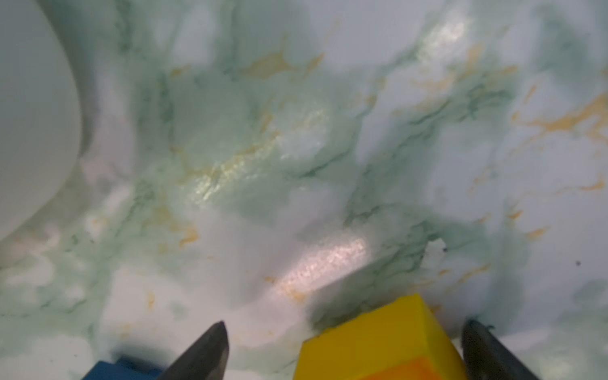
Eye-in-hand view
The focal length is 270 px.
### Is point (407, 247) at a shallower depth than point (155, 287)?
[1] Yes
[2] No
[1] Yes

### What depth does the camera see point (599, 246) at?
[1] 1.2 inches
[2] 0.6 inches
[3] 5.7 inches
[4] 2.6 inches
[4] 2.6 inches

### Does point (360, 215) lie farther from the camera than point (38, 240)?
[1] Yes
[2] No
[2] No

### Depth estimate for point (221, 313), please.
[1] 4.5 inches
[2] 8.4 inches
[1] 4.5 inches

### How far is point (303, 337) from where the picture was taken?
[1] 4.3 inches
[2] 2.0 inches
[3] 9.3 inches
[1] 4.3 inches

